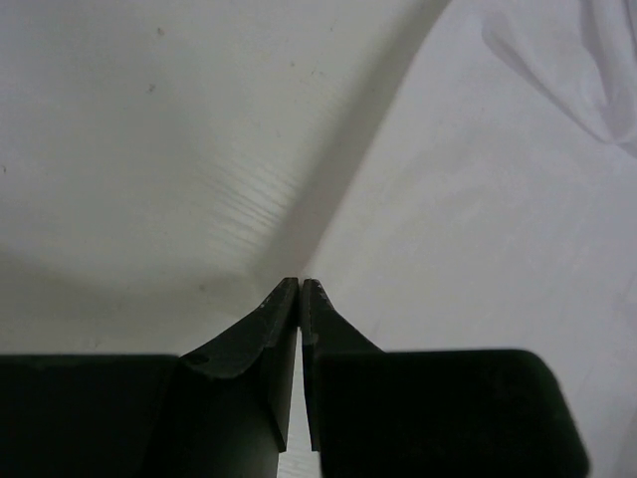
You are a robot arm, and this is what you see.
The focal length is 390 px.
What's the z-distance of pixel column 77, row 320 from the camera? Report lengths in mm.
153 mm
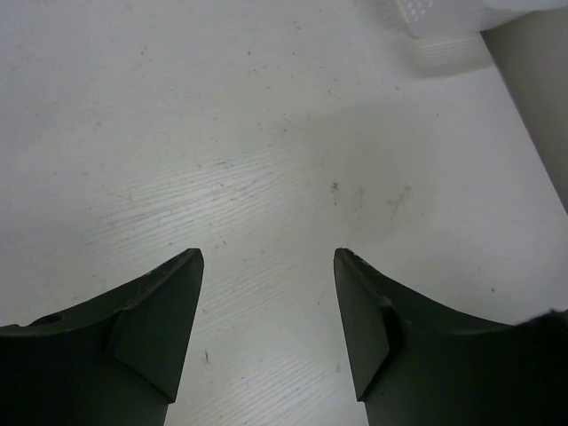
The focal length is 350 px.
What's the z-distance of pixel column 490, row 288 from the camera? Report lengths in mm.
413 mm
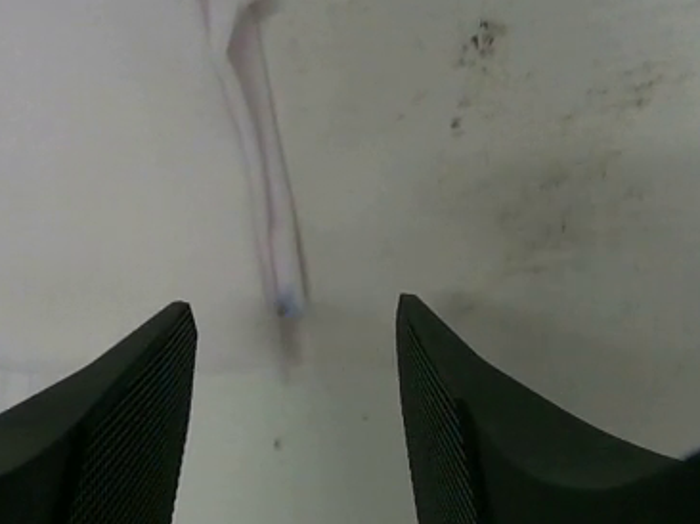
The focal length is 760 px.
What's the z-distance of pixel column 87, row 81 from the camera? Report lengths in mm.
211 mm
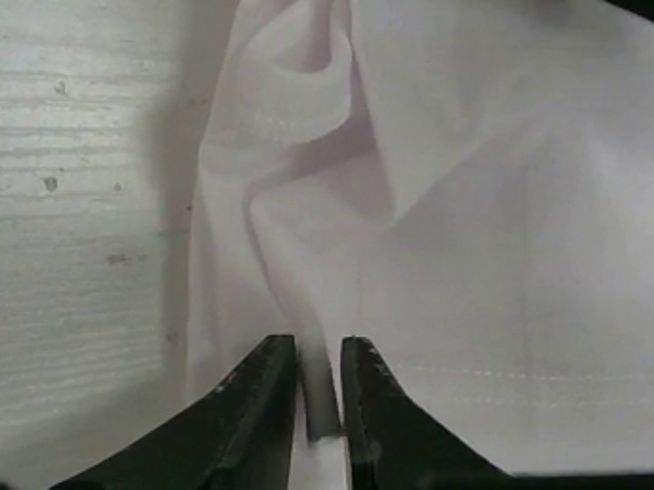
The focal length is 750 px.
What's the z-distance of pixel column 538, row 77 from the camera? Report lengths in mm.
212 mm
